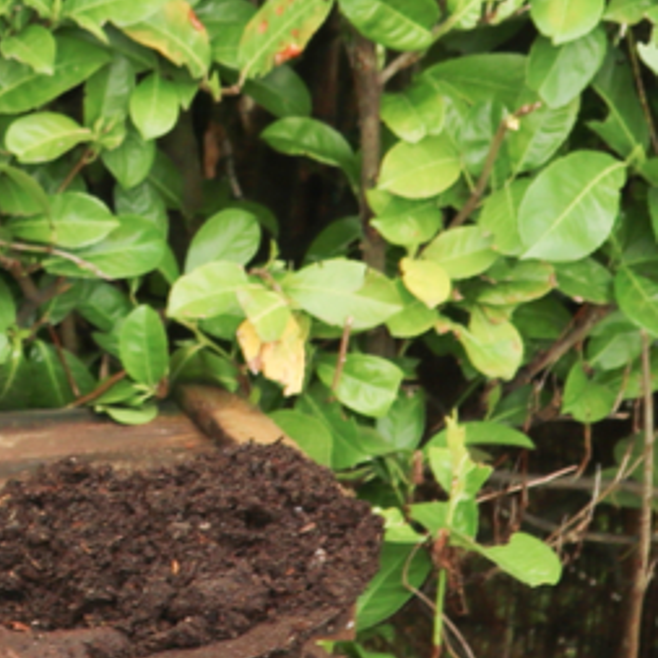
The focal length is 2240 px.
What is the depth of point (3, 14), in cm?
142.8
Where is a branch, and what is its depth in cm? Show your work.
Pixel: (490, 165)
Edges: (451, 230), (526, 105)
Size in pixels = sqrt((526 - 451)^2 + (230 - 105)^2) = 146 px
Real size: about 9.5 cm
Depth = focal length * real size / size in pixels = 2240 * 9.5 / 146 = 145.8 cm
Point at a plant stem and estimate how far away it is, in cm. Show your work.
Pixel: (368, 144)
Edges: (362, 40), (375, 269)
Size in pixels = sqrt((375 - 362)^2 + (269 - 40)^2) = 229 px
Real size: about 15.5 cm
Depth = focal length * real size / size in pixels = 2240 * 15.5 / 229 = 151.6 cm
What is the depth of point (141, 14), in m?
1.42
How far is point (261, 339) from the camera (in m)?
1.44
